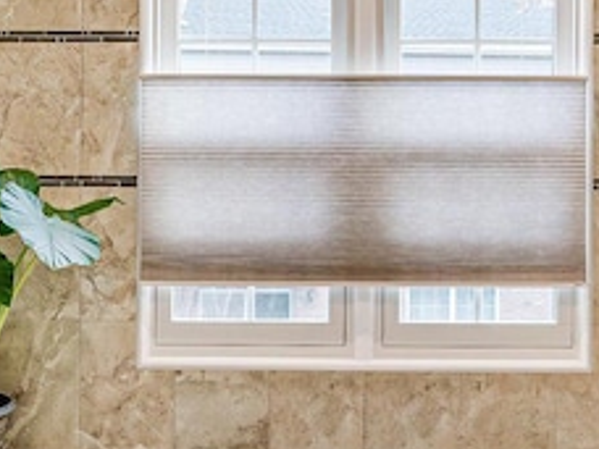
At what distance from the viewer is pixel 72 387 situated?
2739 mm

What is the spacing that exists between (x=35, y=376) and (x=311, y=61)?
44.8 inches

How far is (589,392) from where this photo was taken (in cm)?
262

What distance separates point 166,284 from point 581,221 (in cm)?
112

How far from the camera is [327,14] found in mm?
2765

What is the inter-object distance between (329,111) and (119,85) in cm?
57

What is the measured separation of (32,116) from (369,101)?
908 mm

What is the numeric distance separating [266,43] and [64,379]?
3.51 feet

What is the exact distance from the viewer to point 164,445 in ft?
8.95

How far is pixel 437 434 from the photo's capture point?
266cm

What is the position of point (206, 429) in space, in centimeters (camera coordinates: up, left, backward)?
(-55, 25, -271)

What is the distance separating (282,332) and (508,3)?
3.66 ft

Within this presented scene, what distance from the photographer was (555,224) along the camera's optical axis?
8.51ft

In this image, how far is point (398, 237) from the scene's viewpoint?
2.63 m

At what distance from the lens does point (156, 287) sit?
109 inches

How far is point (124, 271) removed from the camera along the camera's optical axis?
2723 mm

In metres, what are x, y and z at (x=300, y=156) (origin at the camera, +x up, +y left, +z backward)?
(0.18, -0.01, -2.65)

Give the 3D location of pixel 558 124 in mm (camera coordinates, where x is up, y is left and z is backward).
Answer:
(265, -688, -2588)
